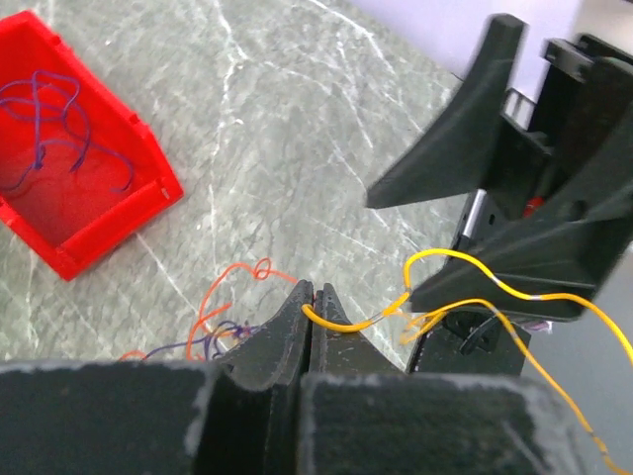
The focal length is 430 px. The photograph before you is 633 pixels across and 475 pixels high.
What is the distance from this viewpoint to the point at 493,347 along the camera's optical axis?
0.466 metres

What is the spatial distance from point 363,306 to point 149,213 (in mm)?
224

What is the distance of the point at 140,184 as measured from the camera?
408 mm

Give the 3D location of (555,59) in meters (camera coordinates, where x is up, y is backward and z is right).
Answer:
(0.085, -0.199, 0.115)

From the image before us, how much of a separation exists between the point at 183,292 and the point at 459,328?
28.9 centimetres

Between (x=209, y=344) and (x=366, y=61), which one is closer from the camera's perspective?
(x=209, y=344)

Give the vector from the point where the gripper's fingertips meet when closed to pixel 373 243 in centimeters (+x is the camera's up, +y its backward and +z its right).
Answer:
(1.1, -32.0, 6.3)

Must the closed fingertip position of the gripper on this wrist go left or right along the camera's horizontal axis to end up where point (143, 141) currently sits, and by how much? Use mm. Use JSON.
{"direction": "left", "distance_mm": 138}

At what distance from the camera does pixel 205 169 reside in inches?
17.17

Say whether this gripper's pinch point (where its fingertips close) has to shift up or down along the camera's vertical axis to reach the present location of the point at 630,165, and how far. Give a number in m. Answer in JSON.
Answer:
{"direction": "up", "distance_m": 0.043}

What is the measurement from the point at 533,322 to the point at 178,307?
0.398 meters

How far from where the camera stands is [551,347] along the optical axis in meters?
0.495

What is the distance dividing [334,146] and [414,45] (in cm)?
26.1

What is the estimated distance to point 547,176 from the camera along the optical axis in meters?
0.209

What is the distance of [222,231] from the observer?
0.421 meters

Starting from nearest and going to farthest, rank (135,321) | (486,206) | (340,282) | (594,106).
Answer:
(594,106) < (135,321) < (340,282) < (486,206)

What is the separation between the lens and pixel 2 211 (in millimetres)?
296

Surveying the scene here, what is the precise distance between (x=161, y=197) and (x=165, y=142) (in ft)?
0.272

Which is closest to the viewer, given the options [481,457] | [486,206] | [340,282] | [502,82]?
[481,457]

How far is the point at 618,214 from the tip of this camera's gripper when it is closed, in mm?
117

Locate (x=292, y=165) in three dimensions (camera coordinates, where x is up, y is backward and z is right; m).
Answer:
(0.078, -0.468, -0.026)

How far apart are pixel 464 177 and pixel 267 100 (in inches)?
11.77

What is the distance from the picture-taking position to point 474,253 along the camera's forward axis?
0.588 ft

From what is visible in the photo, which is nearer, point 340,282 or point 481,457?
point 481,457

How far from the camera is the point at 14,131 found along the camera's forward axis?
0.388 m

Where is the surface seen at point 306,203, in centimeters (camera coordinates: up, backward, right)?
(3.6, -45.9, -1.0)

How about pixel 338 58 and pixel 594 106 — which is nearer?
pixel 594 106
